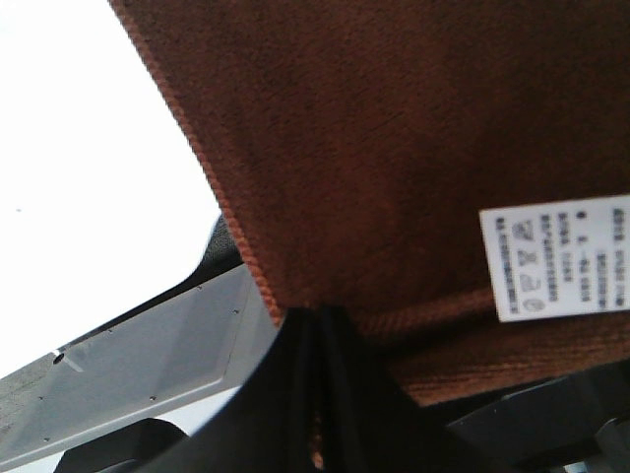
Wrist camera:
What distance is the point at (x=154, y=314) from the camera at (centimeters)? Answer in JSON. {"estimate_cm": 93.8}
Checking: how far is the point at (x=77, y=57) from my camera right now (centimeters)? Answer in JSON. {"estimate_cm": 19.3}
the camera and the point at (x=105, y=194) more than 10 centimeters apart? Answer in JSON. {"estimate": true}
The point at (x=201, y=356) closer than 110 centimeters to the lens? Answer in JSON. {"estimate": true}
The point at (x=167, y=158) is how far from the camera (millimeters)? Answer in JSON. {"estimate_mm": 213}
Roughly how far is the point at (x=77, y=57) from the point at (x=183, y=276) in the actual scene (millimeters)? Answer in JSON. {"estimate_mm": 112}
